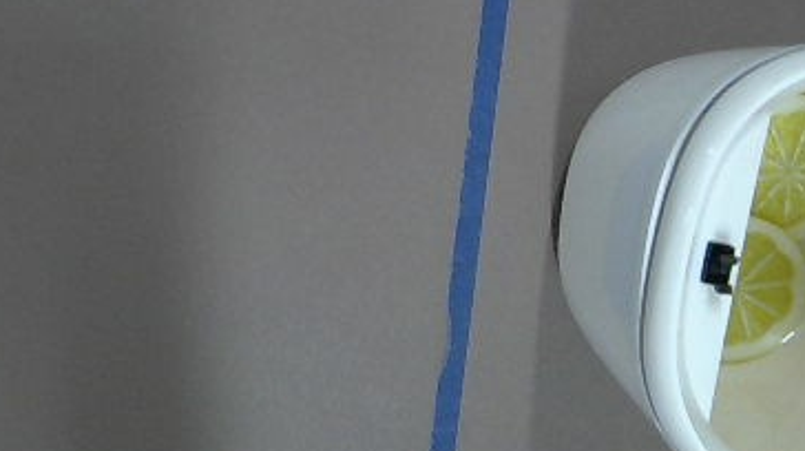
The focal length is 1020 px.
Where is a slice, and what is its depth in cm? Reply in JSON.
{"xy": [768, 306], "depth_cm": 40.2}
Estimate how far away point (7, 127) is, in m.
0.400
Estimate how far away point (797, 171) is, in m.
0.398
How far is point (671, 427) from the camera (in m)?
0.279
